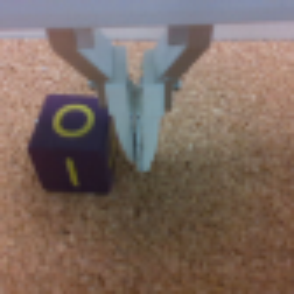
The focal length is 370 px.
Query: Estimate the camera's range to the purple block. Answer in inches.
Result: I'd say 6.5 inches.
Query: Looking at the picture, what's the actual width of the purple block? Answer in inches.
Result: It's about 1.3 inches across.
